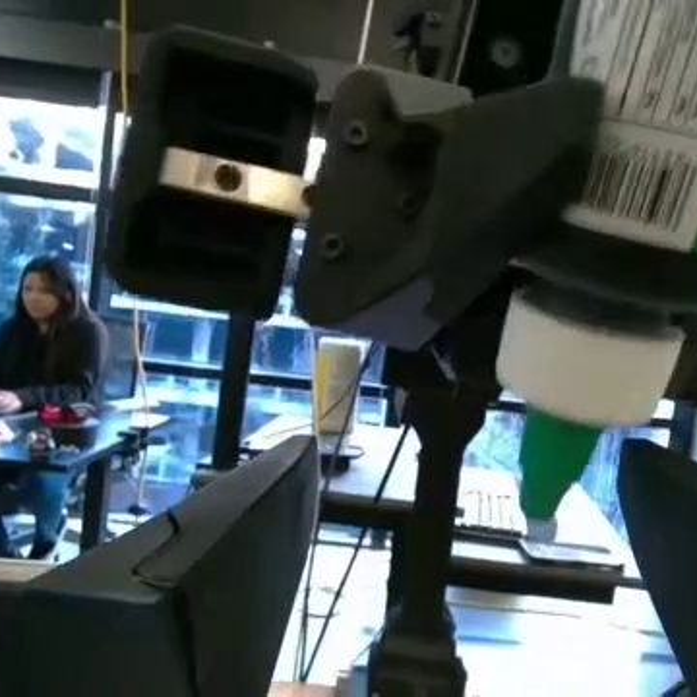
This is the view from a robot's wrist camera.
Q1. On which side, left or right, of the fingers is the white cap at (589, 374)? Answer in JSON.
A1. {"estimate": "right"}

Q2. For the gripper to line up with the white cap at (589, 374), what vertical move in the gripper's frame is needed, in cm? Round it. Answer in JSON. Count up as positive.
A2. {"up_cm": 2}

